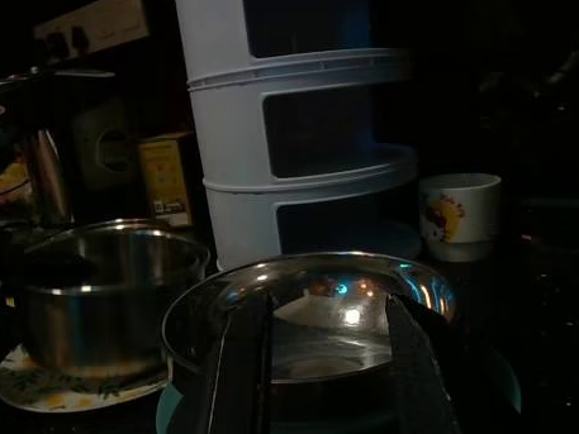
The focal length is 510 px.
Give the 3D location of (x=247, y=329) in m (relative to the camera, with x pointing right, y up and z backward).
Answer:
(-0.007, -0.020, -0.089)

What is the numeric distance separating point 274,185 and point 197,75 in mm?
138

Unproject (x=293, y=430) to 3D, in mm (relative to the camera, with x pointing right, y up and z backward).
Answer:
(2, -96, -225)

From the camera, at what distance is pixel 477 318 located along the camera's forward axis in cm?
41.2

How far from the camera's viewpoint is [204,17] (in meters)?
0.47

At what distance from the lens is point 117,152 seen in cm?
75.5

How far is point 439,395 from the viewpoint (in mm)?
76

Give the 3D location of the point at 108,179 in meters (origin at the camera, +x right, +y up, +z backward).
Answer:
(-0.265, 0.056, -0.749)

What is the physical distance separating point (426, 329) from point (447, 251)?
45.8cm

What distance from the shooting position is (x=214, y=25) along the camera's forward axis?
0.46m

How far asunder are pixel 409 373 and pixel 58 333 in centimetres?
32.1

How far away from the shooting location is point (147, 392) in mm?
352

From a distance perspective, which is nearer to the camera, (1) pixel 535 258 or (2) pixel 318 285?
(2) pixel 318 285

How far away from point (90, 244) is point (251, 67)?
0.704 ft

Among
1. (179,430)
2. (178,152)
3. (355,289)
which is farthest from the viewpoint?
(178,152)

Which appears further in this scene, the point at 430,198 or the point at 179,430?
the point at 430,198

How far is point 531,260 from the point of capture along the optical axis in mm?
510

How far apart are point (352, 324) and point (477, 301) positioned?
17.3 cm

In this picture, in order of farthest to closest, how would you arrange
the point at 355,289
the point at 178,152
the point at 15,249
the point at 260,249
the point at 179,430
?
the point at 178,152 > the point at 260,249 > the point at 15,249 > the point at 355,289 > the point at 179,430

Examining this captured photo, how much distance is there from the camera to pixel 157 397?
0.36 meters

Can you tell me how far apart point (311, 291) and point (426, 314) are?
24.4 centimetres

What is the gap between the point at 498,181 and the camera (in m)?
0.52

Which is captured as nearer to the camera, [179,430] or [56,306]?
[179,430]
